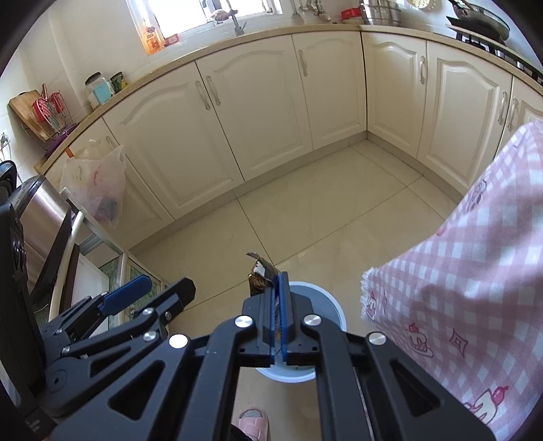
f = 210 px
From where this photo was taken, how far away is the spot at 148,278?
16.5 cm
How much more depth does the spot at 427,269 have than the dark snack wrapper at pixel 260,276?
2.4 cm
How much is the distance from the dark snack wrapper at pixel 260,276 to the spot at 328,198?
92.6 cm
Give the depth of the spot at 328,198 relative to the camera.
99.3 cm
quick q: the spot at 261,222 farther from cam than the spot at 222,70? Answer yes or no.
Yes
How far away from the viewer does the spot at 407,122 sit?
83.3 cm
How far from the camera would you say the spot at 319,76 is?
80.5 cm
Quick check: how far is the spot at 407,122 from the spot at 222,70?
93.2 cm
